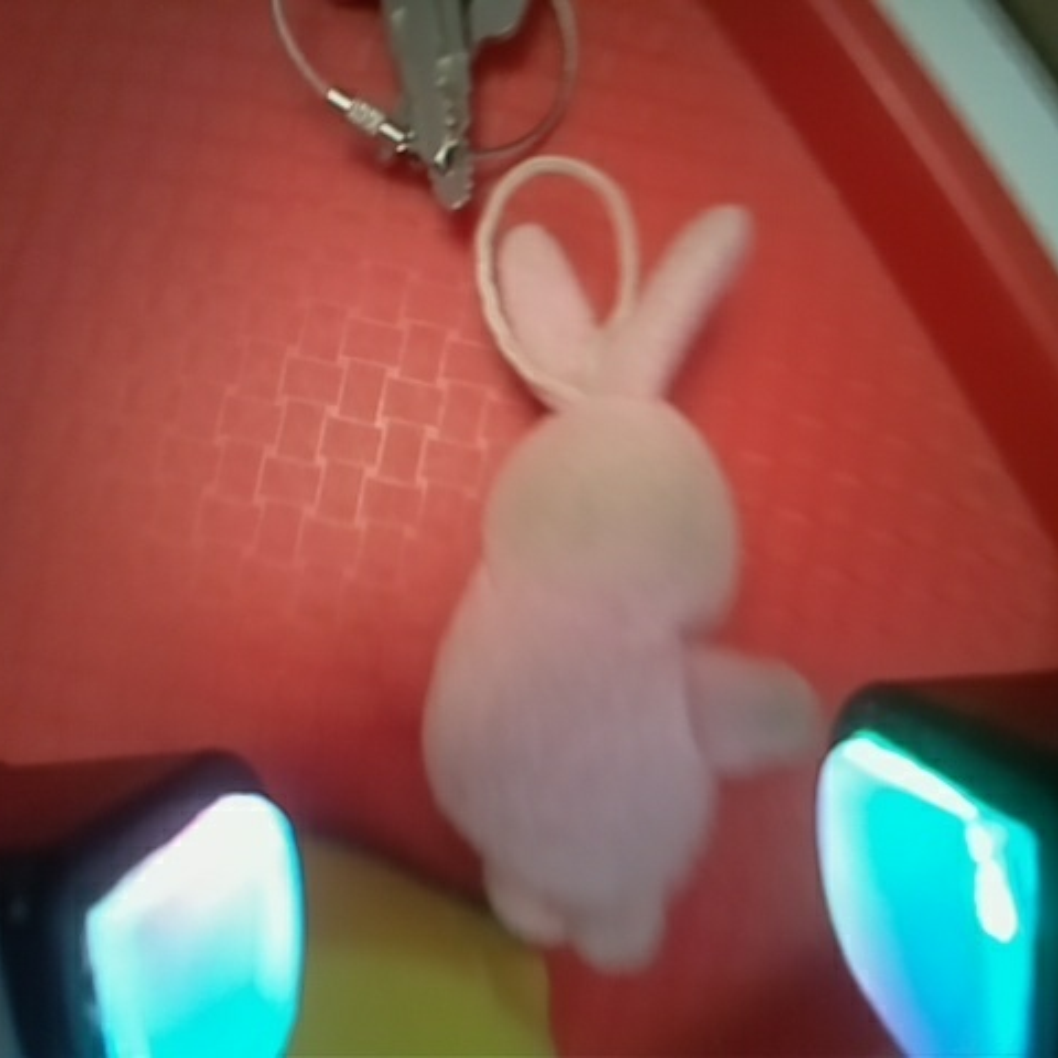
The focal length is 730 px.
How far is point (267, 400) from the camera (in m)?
0.115
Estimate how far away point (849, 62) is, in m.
0.113
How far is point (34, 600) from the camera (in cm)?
11.1
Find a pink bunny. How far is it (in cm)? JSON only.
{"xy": [585, 664], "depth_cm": 8.5}
